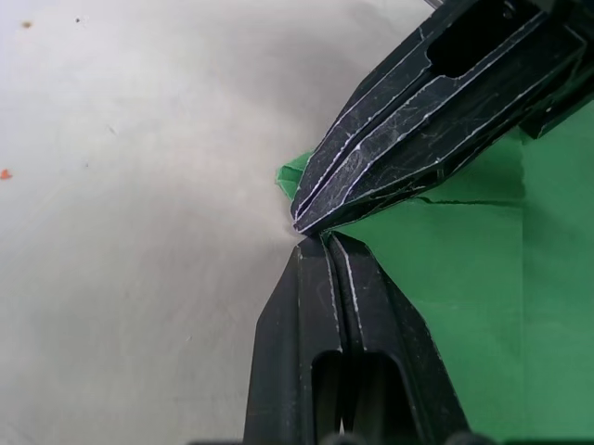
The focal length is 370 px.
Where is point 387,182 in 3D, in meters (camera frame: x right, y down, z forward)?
(0.020, -0.009, 0.079)

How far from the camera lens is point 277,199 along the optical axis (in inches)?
4.18

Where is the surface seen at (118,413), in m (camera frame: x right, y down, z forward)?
(-0.039, 0.042, 0.078)

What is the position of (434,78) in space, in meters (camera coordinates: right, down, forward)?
(0.030, -0.032, 0.080)

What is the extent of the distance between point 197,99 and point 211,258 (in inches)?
2.26

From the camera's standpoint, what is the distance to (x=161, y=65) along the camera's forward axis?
0.127 m

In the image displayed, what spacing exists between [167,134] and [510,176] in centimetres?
10.6

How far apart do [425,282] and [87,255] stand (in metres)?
0.089

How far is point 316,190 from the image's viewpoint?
9.2 cm

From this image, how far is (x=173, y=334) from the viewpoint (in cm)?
8.7

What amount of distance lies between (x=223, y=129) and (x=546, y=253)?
10.2cm

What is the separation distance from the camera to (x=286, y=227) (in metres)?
0.102

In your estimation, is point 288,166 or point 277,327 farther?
point 288,166

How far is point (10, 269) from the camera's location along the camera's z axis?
0.090 metres

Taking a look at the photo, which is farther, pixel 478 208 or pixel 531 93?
pixel 478 208

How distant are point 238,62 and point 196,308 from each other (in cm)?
8.9

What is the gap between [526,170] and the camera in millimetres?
111

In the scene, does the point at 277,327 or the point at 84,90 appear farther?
the point at 84,90

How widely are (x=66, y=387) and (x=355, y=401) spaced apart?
0.064 m

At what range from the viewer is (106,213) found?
0.328 ft

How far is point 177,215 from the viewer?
0.102 m
